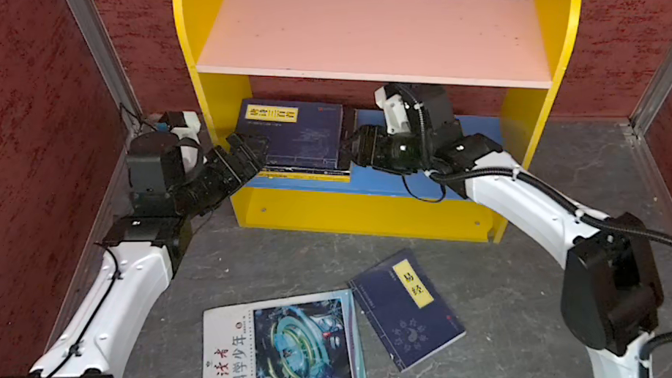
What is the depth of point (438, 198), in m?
0.81
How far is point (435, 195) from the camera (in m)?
0.81
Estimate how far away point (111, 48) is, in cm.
113.0
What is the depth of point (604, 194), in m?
1.12
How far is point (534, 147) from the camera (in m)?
0.82
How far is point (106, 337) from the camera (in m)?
0.47
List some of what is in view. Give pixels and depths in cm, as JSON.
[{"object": "white science magazine", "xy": [274, 355], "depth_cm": 88.0}]
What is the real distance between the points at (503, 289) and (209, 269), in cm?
54.6
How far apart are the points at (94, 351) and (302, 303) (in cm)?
50.0
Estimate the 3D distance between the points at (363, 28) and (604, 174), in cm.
67.1
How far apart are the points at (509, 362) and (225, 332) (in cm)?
48.1
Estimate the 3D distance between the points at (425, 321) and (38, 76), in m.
0.80
